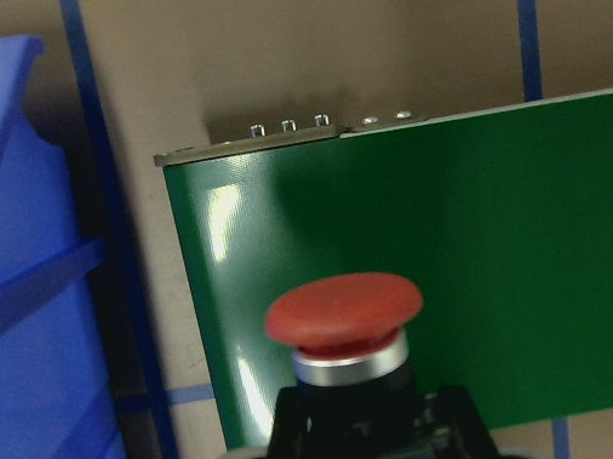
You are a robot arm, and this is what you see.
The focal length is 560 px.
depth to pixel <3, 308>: 220 mm.
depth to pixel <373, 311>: 143 mm.
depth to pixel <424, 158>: 244 mm.
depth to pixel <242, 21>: 298 mm.
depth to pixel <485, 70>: 301 mm.
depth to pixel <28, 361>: 249 mm.
